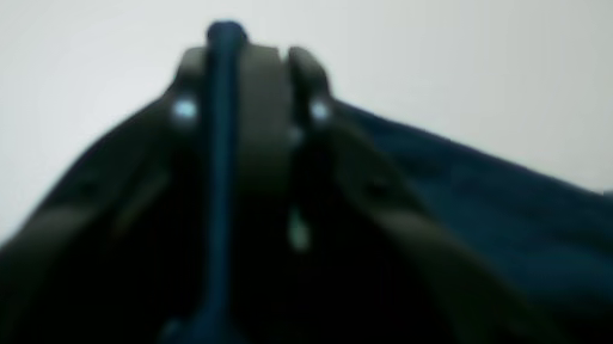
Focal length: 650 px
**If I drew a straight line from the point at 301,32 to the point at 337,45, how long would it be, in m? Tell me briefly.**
Just about 0.014 metres.

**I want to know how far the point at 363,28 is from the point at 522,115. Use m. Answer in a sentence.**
I get 0.066 metres.

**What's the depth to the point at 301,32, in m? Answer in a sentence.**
I'd say 0.241 metres.

